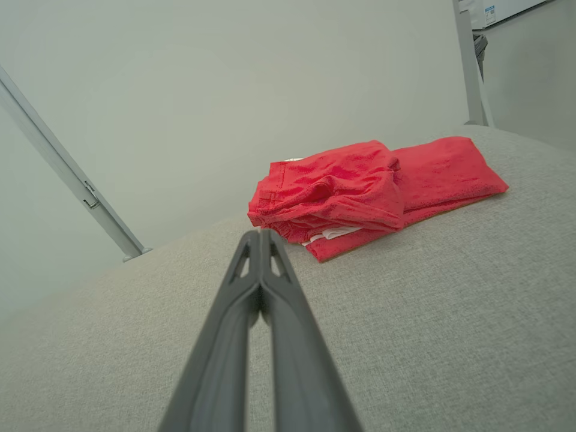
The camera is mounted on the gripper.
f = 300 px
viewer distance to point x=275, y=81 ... 0.63 metres
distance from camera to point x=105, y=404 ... 0.23 metres
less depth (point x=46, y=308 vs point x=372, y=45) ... point x=46, y=308
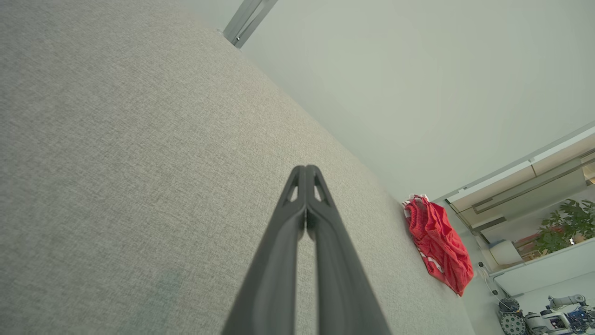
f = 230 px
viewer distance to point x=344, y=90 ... 0.71 metres
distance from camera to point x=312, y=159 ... 0.34 metres
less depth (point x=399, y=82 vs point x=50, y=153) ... point x=50, y=153
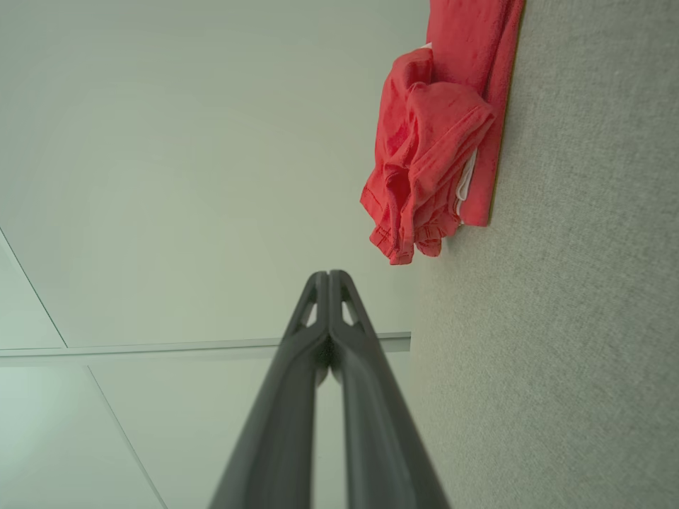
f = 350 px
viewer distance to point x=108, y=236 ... 0.71 metres
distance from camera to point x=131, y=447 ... 1.05 metres
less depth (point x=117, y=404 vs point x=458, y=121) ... point x=458, y=121
